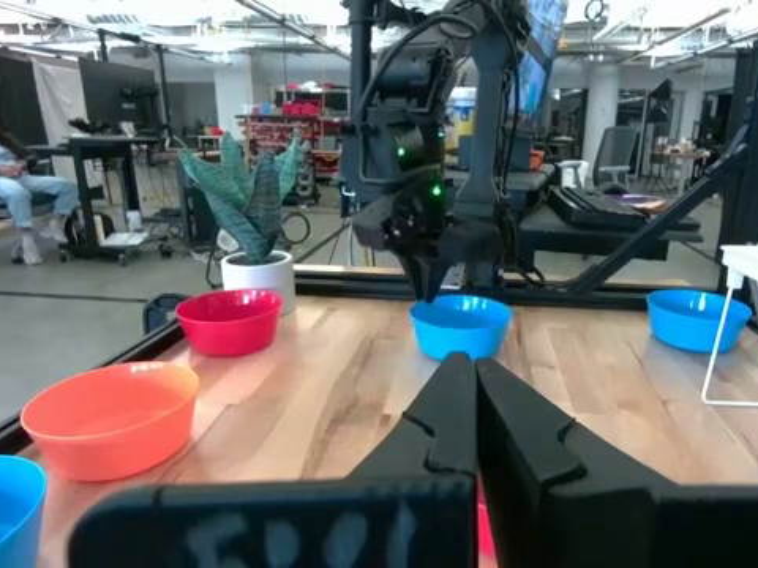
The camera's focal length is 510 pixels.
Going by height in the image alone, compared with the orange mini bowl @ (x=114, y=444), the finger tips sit higher.
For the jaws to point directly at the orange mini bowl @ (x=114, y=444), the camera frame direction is down.
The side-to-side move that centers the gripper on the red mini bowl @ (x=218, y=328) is 207 millimeters left.
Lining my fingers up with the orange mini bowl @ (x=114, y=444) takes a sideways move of 209 millimeters left.
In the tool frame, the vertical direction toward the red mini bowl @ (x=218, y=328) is down.
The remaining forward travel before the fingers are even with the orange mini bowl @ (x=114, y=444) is 167 millimeters.
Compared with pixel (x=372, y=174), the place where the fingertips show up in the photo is lower.
